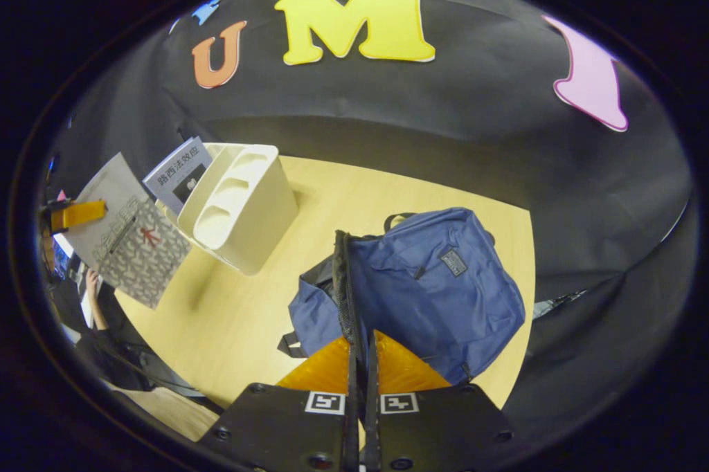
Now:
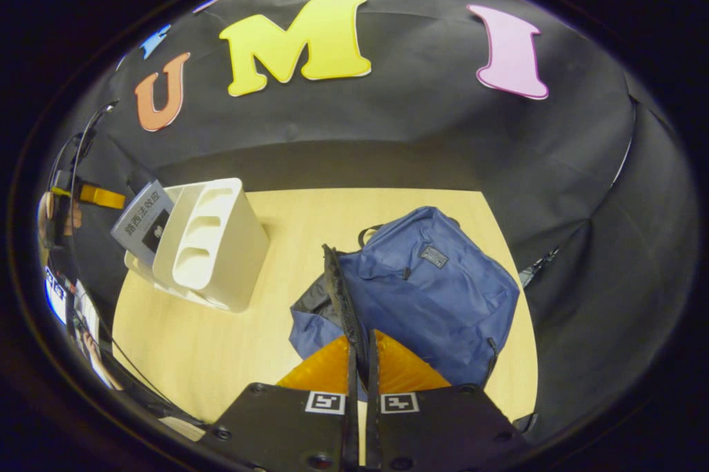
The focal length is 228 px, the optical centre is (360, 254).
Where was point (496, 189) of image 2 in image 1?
[545, 213]
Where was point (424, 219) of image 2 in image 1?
[456, 221]
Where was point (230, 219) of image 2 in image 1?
[259, 186]
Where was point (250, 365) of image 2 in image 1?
[244, 324]
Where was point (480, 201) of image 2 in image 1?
[524, 221]
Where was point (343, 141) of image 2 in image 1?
[395, 125]
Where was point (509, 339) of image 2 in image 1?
[492, 366]
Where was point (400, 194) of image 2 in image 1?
[443, 191]
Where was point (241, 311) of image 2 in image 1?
[251, 274]
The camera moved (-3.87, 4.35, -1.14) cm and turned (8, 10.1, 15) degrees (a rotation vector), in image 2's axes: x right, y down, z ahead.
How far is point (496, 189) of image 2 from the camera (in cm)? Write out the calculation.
In image 1: (545, 213)
Lens distortion: too large to triangulate
Estimated depth ~ 52.2 cm
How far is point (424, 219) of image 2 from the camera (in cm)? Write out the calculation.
In image 1: (456, 221)
Lens distortion: small
Corrected for the turn = (456, 221) rotated by (-8, -10.1, -15) degrees = (404, 237)
Shift in x = 404 - 424 = -20 px
Pixels from centre = 404 - 360 = 44 px
Depth = (focal length * move right - pixels from centre * move ahead) / shift = (228 * (-3.87) - 44 * (-1.14)) / (-20) = (-882.36 - (-50.16)) / (-20) = -832.2 / (-20) = 41.6 cm
